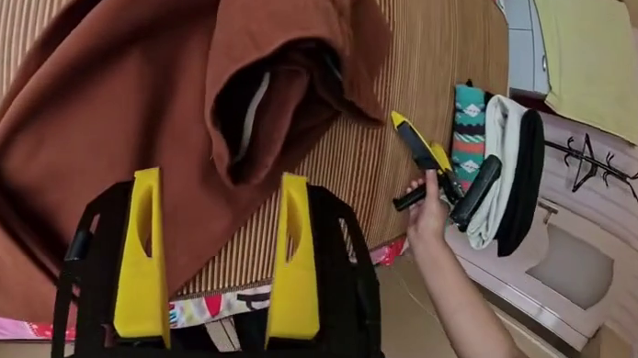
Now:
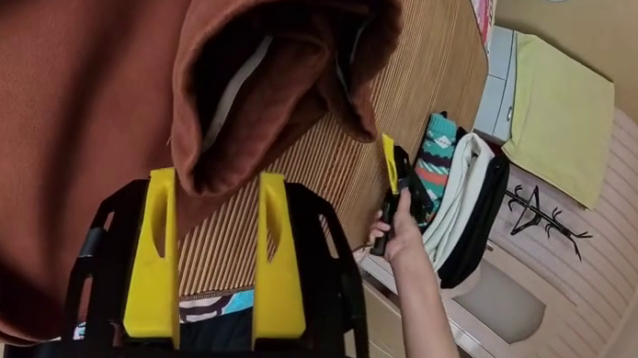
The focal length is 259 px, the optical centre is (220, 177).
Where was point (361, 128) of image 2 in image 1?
[372, 119]
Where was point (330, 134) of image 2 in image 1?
[351, 127]
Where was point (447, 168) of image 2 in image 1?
[482, 135]
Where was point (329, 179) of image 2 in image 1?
[360, 166]
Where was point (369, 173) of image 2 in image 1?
[399, 156]
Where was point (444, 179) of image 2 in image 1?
[482, 147]
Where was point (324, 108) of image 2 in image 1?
[334, 109]
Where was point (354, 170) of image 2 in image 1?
[383, 154]
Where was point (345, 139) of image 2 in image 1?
[367, 129]
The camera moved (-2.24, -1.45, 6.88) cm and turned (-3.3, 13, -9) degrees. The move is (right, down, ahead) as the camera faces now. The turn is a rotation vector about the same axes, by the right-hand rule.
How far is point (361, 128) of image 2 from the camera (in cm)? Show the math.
Same point in image 1: (372, 119)
Lens distortion: too large to triangulate
Depth ≈ 26.0 cm
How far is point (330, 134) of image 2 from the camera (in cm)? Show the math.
Same point in image 1: (351, 127)
Lens distortion: too large to triangulate
Depth ≈ 32.3 cm
